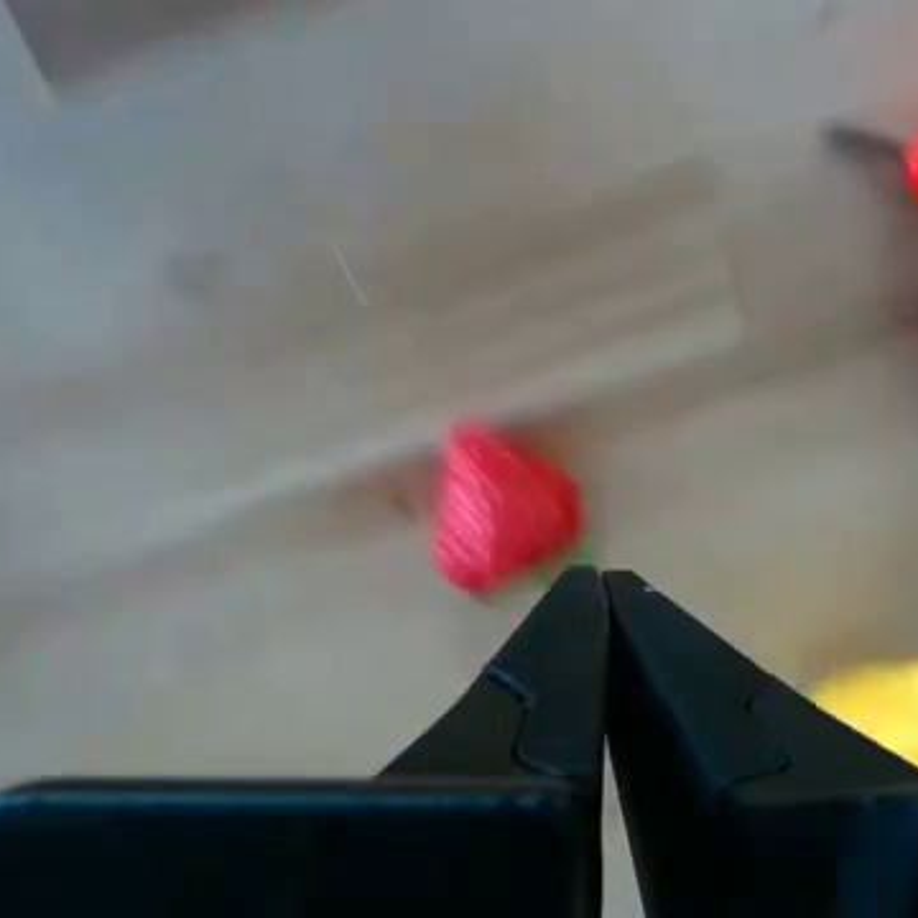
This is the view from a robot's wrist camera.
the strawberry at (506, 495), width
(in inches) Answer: 1.2 inches
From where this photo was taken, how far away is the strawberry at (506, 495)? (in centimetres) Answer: 16.4 centimetres
